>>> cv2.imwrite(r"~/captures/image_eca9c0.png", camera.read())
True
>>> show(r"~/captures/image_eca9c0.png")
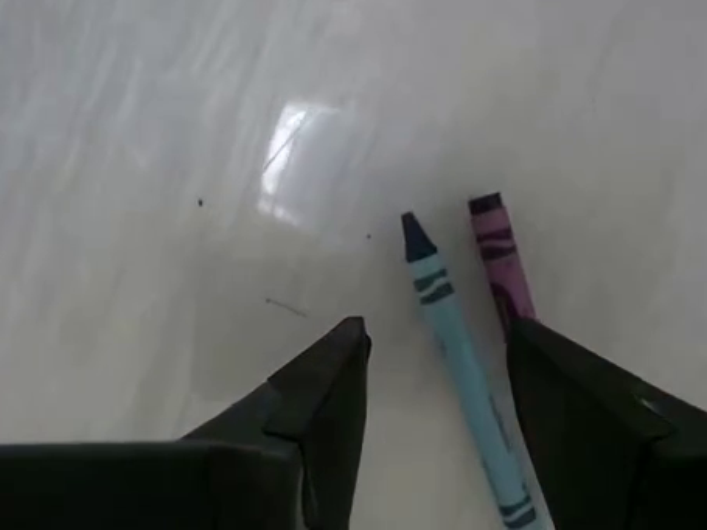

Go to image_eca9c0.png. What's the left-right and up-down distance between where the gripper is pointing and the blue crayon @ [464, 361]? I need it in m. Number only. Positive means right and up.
(+0.007, -0.008)
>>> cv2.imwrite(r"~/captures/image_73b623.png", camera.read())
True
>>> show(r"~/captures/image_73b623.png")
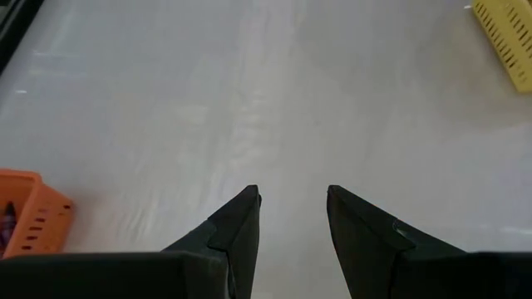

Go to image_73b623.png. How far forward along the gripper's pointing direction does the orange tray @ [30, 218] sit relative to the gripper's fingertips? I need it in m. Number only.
0.080
